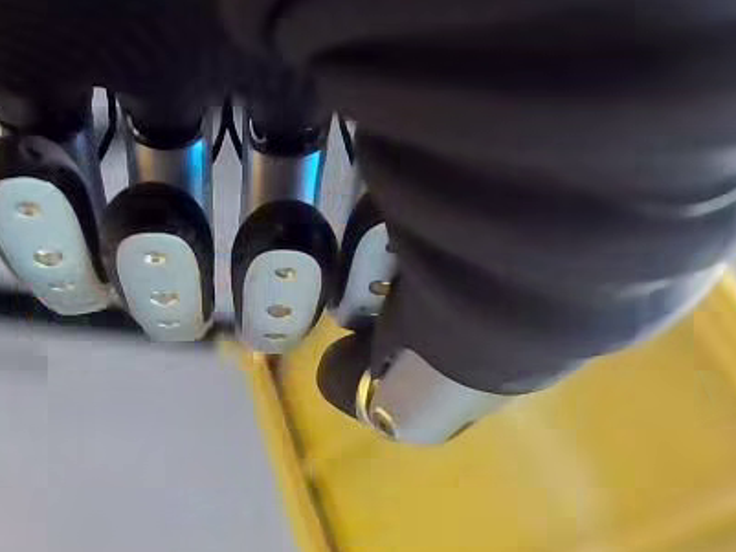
How far back from the lens is the surface at (x=66, y=173), in mm? Digits only.
Answer: 100
Tell me the distance from the camera to the surface at (x=232, y=81). (Unit: mm) Digits only.
Answer: 79
Let me know the depth of the surface at (x=547, y=305). (Unit: mm) Digits only.
Answer: 70
How far does the surface at (x=388, y=131) lie from the point of view of this shot, in mm? Digits only.
Answer: 65
distance from camera to the surface at (x=538, y=340), in mm? Digits only.
Answer: 75
Under 200 mm from the camera, the surface at (x=358, y=365)? Write 1 for yes and 0 for no.
Answer: 1
